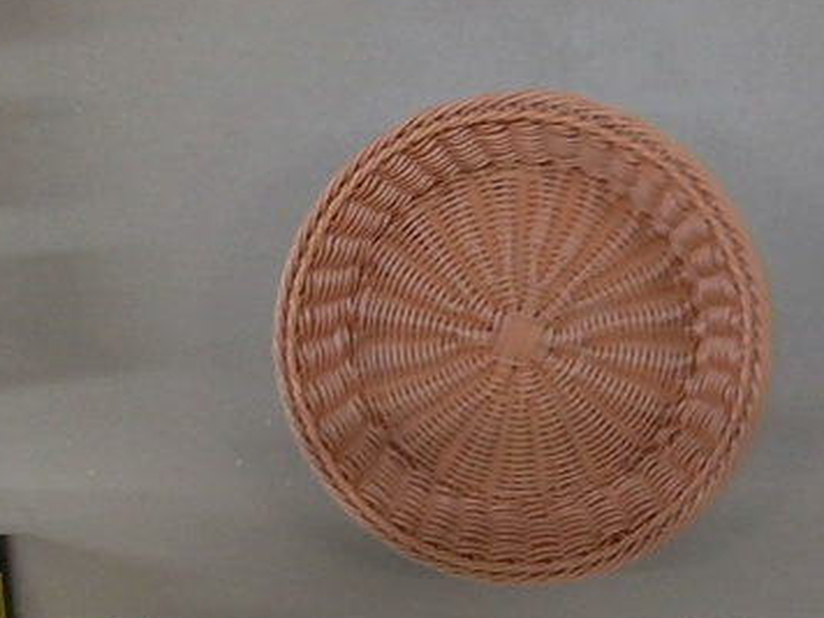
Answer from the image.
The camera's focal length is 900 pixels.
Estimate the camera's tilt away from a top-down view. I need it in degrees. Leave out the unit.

10

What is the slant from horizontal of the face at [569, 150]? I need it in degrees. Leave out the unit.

56

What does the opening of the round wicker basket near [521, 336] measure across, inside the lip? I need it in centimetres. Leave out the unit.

27.7

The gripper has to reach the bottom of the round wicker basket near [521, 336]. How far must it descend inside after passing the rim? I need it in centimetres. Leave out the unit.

4.6

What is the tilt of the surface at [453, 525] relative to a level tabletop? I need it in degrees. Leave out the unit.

46

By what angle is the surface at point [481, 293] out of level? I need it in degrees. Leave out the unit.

2

